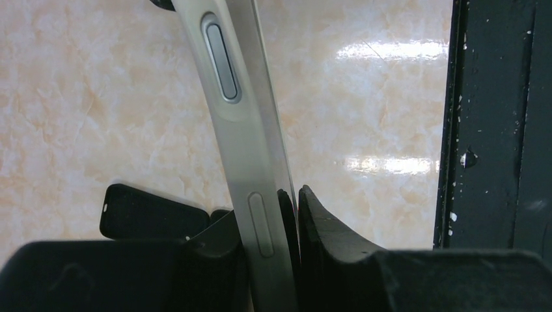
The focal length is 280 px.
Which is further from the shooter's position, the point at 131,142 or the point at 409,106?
the point at 131,142

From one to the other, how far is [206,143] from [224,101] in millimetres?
308

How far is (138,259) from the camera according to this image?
0.03 meters

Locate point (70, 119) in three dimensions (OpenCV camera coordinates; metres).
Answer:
(-0.300, -0.053, 0.398)

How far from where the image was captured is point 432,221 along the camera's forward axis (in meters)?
0.32

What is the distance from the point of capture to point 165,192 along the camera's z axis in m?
0.38

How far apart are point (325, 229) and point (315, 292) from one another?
18 mm

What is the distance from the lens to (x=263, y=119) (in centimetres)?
7.0

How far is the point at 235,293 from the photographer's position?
69 mm

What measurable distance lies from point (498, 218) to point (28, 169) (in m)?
0.62

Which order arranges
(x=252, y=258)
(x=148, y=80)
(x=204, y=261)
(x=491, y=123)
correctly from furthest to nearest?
1. (x=148, y=80)
2. (x=491, y=123)
3. (x=252, y=258)
4. (x=204, y=261)

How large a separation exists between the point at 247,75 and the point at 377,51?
0.30 metres

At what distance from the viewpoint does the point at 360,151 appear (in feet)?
1.07

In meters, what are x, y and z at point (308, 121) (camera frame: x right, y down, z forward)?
(0.034, -0.042, 0.336)

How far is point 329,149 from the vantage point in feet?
1.09

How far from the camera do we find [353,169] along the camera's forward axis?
1.080 feet

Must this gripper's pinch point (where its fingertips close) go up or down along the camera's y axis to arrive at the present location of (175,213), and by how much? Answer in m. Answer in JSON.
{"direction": "down", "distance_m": 0.056}

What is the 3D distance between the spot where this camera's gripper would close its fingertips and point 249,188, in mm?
82

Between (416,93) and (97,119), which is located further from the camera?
(97,119)

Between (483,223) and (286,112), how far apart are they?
25.1cm

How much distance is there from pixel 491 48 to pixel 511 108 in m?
0.07

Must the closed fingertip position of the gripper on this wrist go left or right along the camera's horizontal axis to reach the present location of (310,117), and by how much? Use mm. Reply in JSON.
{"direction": "right", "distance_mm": 35}

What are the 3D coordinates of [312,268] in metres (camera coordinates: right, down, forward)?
(0.010, 0.034, 0.086)

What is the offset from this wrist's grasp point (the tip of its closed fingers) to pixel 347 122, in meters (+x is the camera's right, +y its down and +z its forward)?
(0.078, -0.058, 0.179)

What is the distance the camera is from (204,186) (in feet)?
1.19

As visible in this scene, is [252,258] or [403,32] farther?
[403,32]

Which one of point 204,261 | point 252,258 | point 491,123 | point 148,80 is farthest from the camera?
point 148,80
